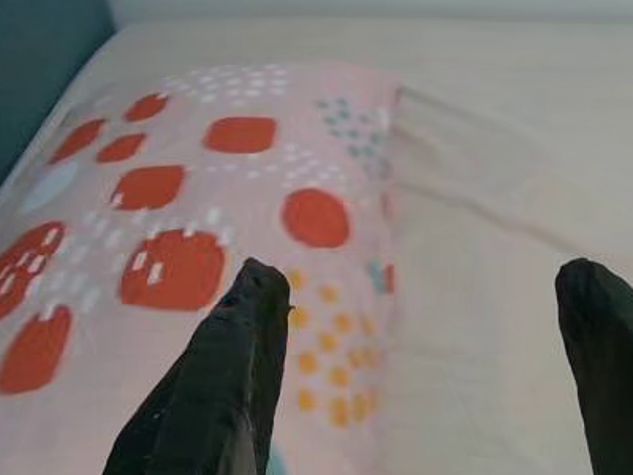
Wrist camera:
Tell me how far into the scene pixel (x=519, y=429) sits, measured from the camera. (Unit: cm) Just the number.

46.7

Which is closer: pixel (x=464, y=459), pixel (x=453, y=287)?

pixel (x=464, y=459)

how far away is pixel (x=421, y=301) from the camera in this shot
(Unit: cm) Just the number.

55.9

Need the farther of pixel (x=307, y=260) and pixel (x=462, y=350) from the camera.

pixel (x=462, y=350)

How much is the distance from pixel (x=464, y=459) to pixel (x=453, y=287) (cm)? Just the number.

16.1

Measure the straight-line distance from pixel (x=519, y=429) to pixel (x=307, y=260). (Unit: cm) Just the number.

20.3

